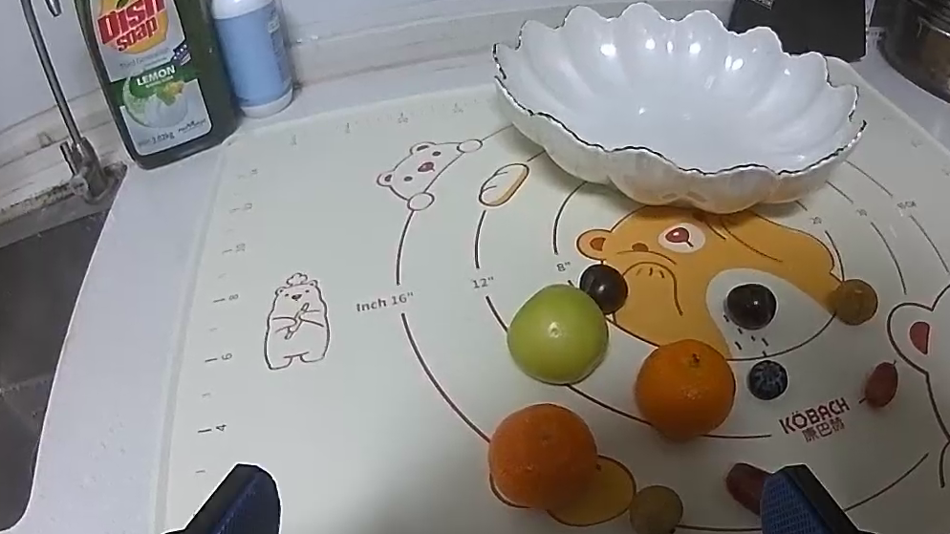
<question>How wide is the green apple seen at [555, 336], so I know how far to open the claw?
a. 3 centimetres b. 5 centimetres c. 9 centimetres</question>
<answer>b. 5 centimetres</answer>
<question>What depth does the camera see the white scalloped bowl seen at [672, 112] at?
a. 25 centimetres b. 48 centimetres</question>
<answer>b. 48 centimetres</answer>
